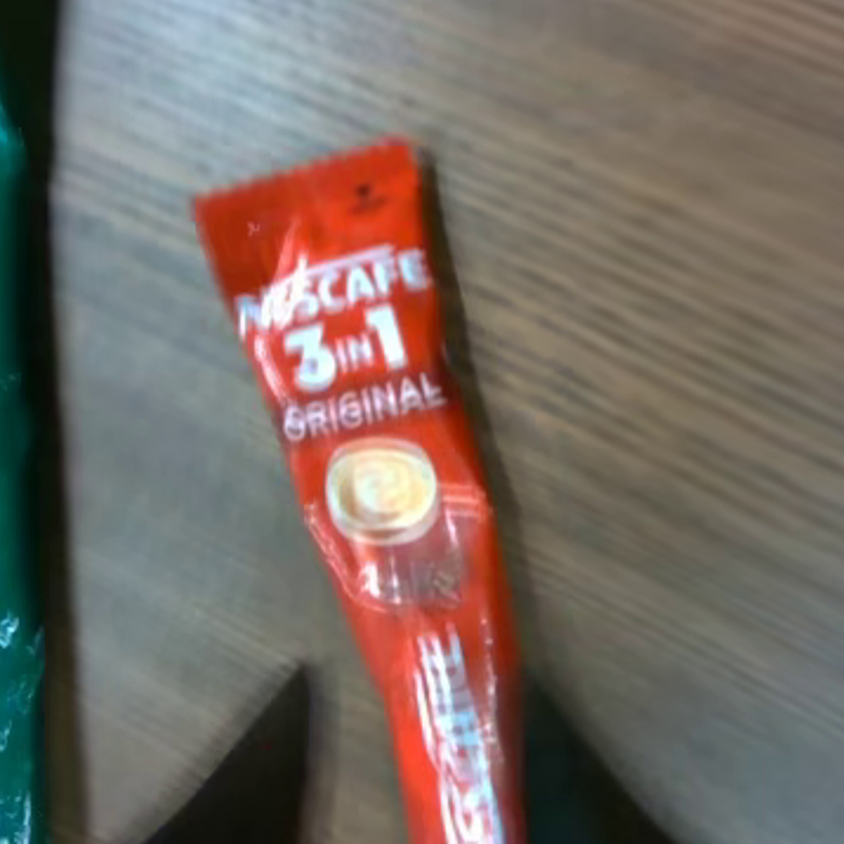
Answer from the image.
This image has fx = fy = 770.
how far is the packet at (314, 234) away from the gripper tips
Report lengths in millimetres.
67 millimetres
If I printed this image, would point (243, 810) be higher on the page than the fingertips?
no
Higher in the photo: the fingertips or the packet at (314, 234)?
the packet at (314, 234)
